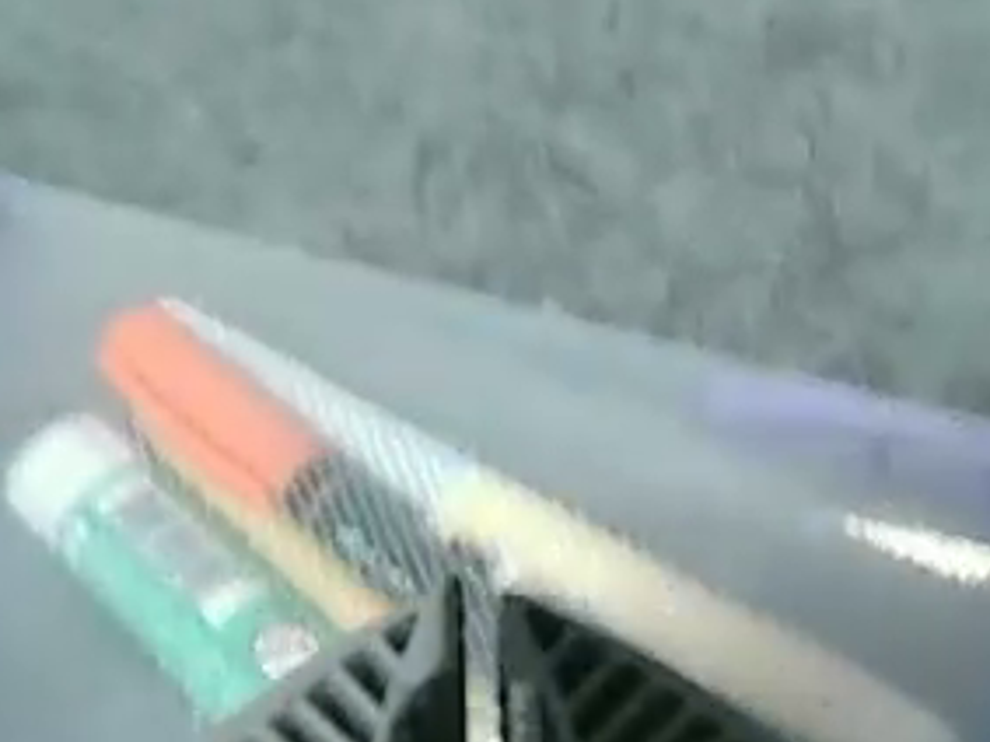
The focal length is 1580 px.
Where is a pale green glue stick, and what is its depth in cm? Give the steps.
Position in the image: (173, 579)
Edges: (109, 610), (200, 518)
Size in pixels = sqrt((200 - 109)^2 + (610 - 518)^2) = 129 px
Real size ≈ 1.9 cm
Depth = focal length * real size / size in pixels = 1580 * 1.9 / 129 = 23.3 cm
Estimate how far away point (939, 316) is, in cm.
26.5
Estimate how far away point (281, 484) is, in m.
0.236
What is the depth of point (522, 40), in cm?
30.4
